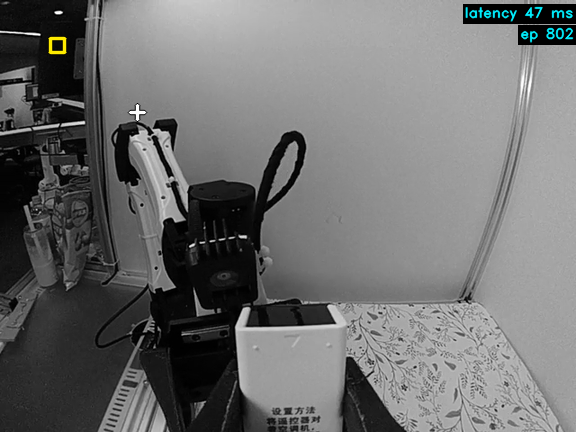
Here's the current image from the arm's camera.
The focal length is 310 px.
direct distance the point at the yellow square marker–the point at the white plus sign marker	0.372 m.
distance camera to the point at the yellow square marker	0.581 m.
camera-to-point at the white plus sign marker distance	0.604 m.
